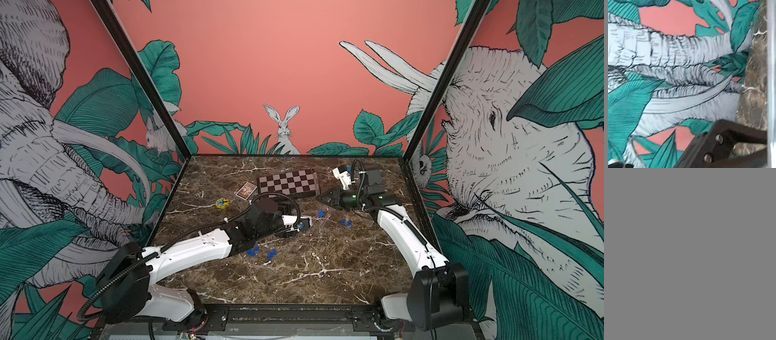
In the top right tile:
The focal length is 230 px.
The camera sees pixel (676, 94) at a depth of 80 centimeters.
In camera coordinates, pixel (693, 62) has a depth of 78 centimeters.
Pixel (682, 108) is at a depth of 81 centimeters.
From where the picture was taken, pixel (673, 140) is about 83 centimeters away.
